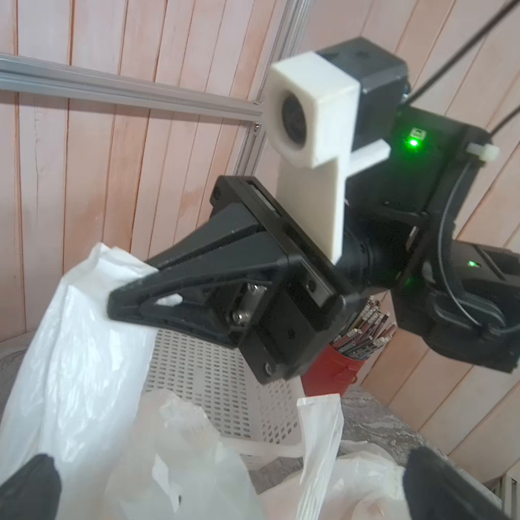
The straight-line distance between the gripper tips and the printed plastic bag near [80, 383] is 3.0in.
